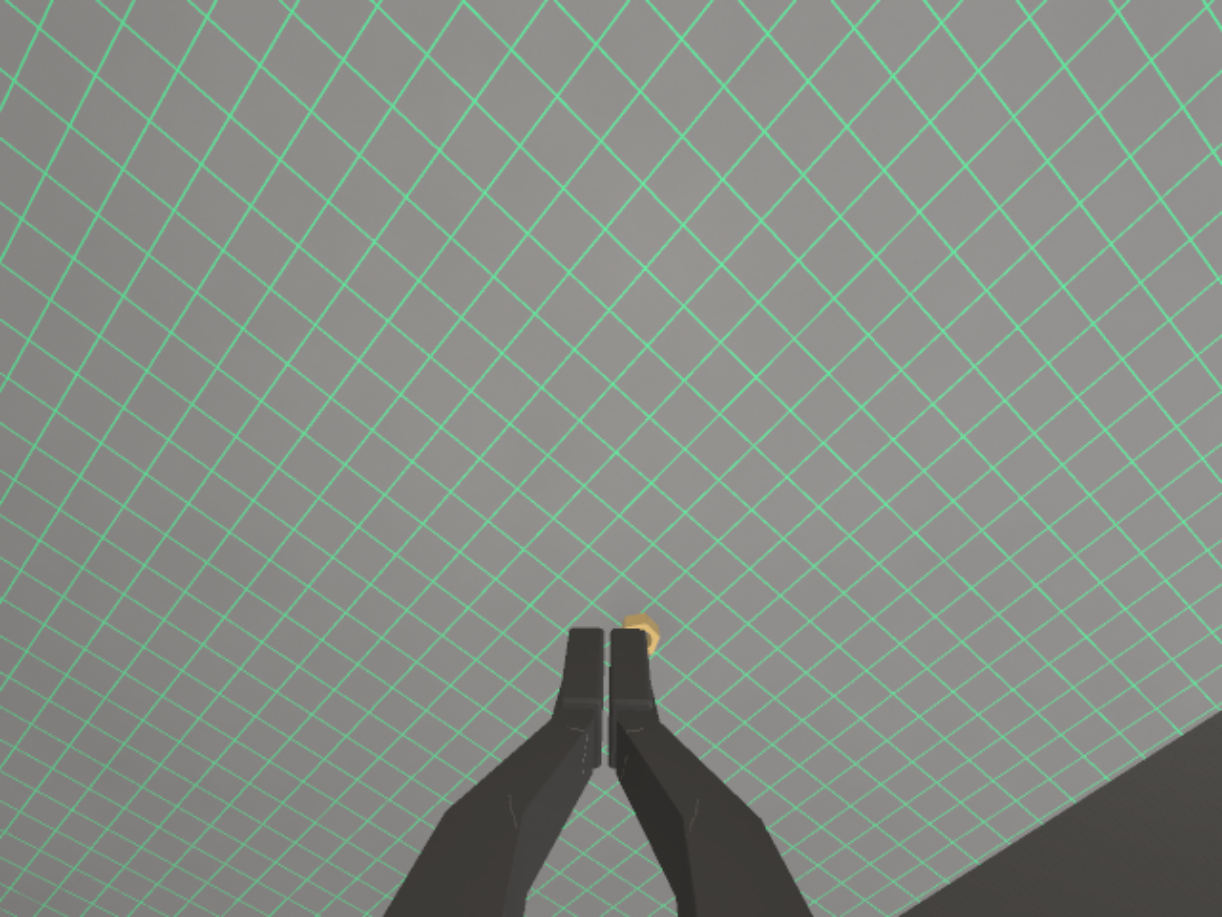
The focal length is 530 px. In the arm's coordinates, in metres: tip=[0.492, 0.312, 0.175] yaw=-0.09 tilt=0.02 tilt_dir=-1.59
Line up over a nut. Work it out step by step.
Nut: at (648, 625)
Going straight down, the gripper lands at: (610, 494)
Error right in the picture ≈ 0.014 m
Error up in the picture ≈ -0.046 m
Picture right, in the arm's axes = (cos(yaw), sin(yaw)) = (cos(-0.09), sin(-0.09)) = (0.996, -0.090)
Picture up, in the arm's axes = (-sin(yaw), cos(yaw)) = (0.090, 0.996)
Move = error right · picture right + error up · picture up = 0.014 · (0.996, -0.090) + (-0.046) · (0.090, 0.996) = (0.010, -0.047) m
Target = tip + move = (0.492, 0.312) + (0.010, -0.047) = (0.502, 0.265) m
Distance to move = √(0.010² + (-0.047)²) = 0.048 m
Lined up already (within 0.02 m)? 0.048 ≥ 0.02, so no
